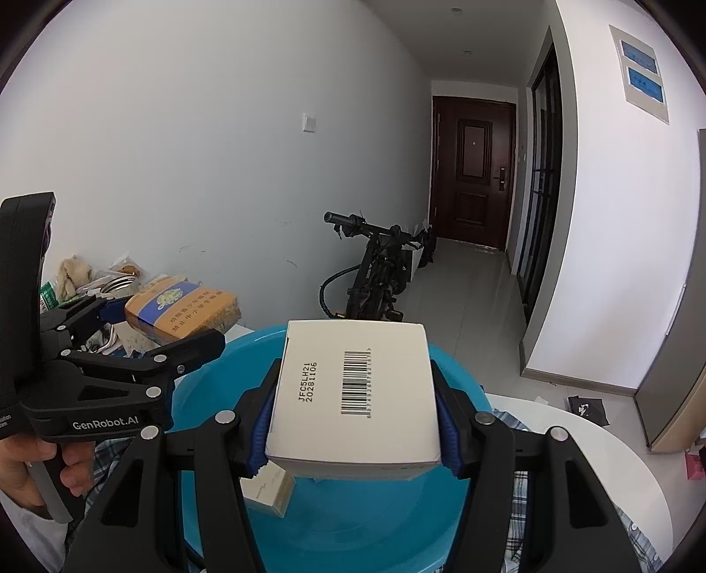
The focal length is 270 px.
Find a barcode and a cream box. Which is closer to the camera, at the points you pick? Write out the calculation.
Barcode: at (353, 392), depth ~ 8.9 cm
Cream box: at (268, 489), depth ~ 20.1 cm
Compare the depths: 8.9 < 20.1
Answer: barcode
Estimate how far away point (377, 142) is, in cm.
180.1
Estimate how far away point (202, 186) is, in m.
0.734
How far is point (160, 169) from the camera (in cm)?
57.5
